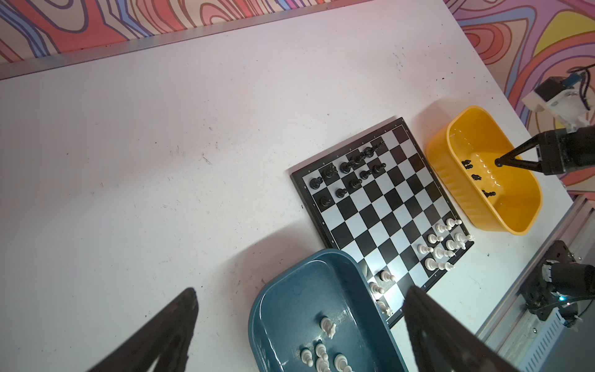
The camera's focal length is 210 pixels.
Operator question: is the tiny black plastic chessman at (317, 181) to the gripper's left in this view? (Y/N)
N
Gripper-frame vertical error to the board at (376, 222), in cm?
down by 14.0 centimetres
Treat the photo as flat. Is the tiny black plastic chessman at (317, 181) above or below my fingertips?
above
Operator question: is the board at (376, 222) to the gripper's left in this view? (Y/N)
N
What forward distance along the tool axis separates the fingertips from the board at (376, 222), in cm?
24.1 centimetres
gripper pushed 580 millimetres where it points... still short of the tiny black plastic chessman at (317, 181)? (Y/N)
N
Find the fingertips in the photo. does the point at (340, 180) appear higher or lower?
higher
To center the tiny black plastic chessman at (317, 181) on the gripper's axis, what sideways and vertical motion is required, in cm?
right by 3.4 centimetres and down by 6.2 centimetres
